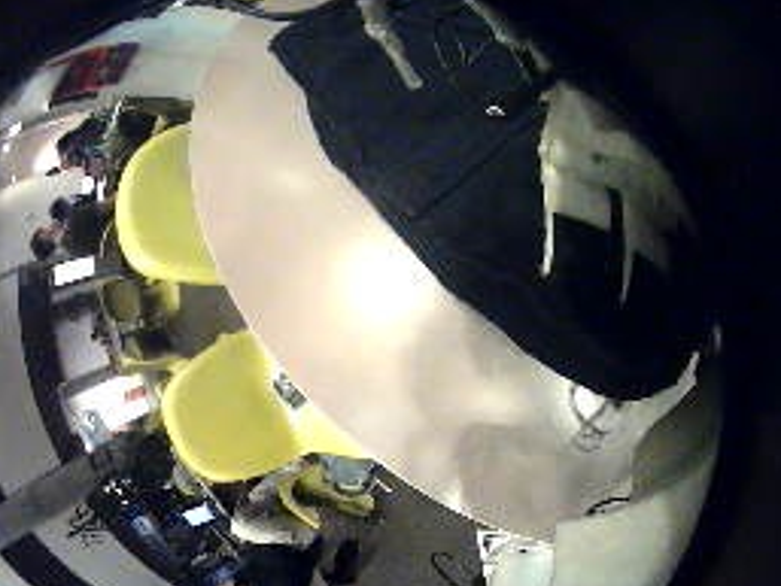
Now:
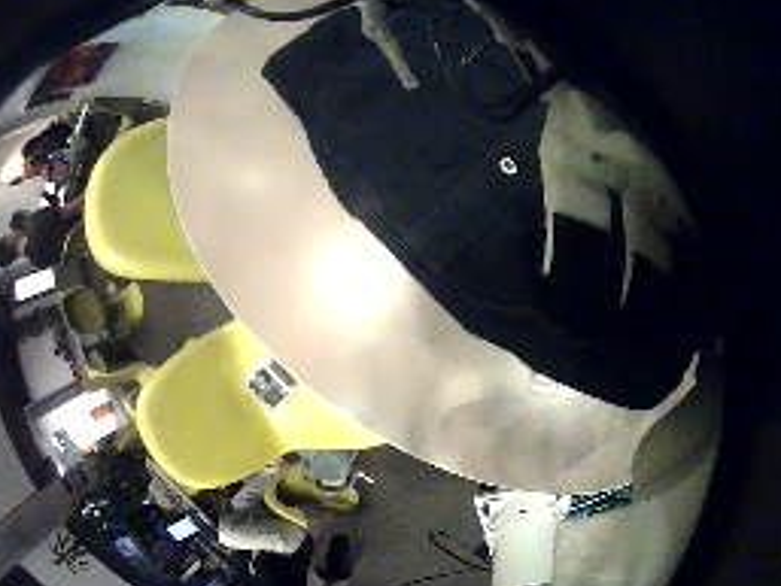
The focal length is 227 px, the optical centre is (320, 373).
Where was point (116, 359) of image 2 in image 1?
[151, 348]
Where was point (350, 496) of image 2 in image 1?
[366, 502]
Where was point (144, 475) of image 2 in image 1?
[169, 459]
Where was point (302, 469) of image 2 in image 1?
[321, 470]
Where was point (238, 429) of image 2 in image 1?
[259, 427]
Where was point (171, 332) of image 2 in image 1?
[207, 326]
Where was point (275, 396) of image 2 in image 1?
[298, 398]
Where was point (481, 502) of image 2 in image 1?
[482, 536]
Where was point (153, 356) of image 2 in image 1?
[188, 348]
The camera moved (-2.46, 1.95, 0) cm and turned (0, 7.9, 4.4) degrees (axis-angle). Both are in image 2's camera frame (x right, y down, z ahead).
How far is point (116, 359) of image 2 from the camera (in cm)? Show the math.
Match in image 1: (151, 348)
Lens distortion: too large to triangulate
Estimated depth: about 253.8 cm
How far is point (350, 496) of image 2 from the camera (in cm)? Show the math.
Match in image 1: (366, 502)
Lens distortion: too large to triangulate
Estimated depth: about 139.4 cm
